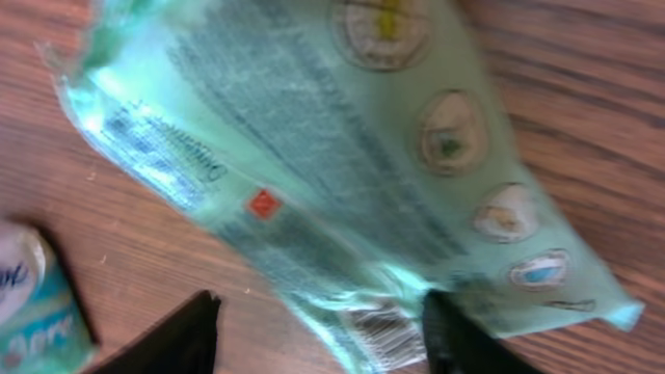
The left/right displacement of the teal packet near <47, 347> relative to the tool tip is 111 millimeters to the left.
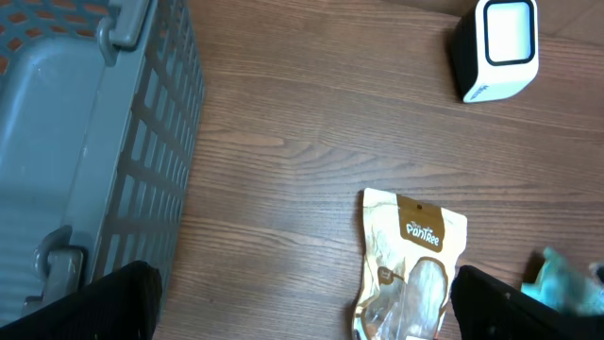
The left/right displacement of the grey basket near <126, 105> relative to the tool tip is 91 millimeters to the left.
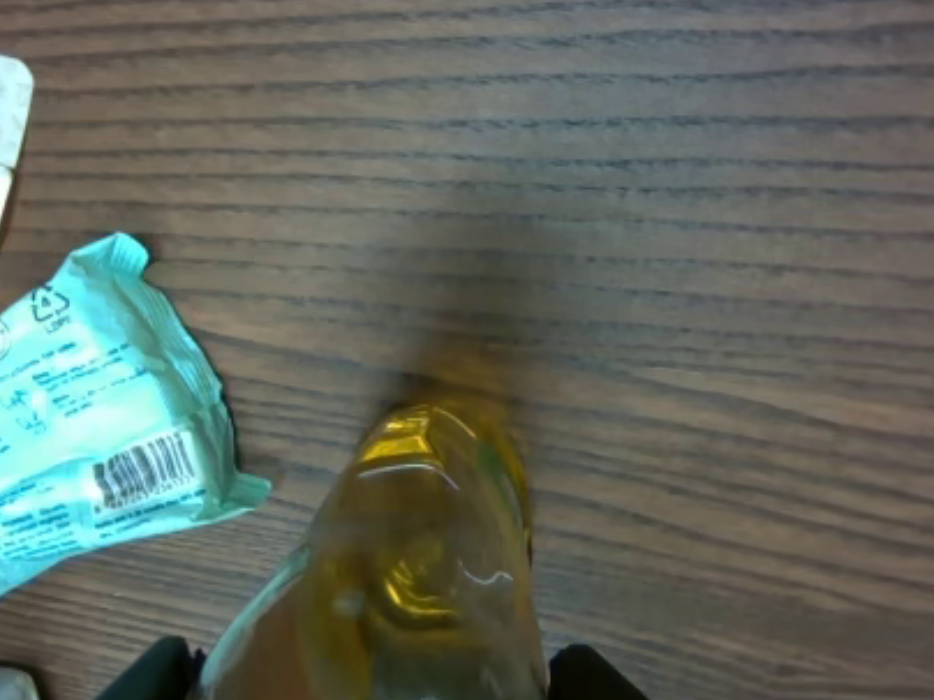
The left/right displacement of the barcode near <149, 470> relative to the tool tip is 62 millimeters to the left.
